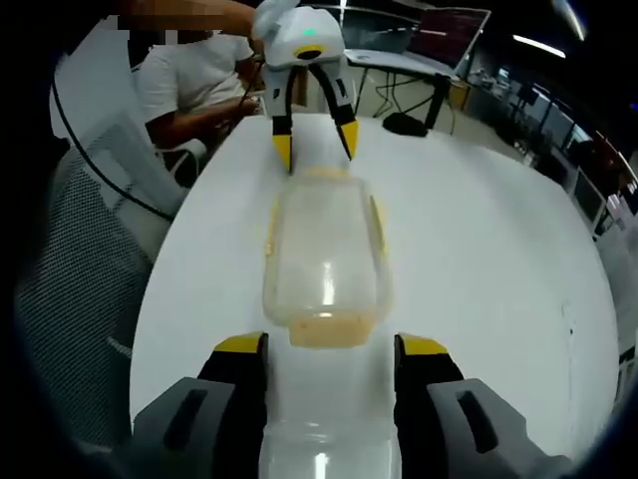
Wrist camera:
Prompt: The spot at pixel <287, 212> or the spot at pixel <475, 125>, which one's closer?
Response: The spot at pixel <287, 212> is in front.

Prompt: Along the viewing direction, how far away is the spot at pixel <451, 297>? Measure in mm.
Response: Depth: 177 mm.

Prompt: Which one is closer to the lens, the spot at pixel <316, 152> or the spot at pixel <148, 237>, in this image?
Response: The spot at pixel <148, 237>, it seems.

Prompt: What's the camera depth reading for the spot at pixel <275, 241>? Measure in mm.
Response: I'd say 203 mm.

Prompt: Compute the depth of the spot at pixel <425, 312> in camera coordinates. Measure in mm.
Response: The depth is 169 mm.

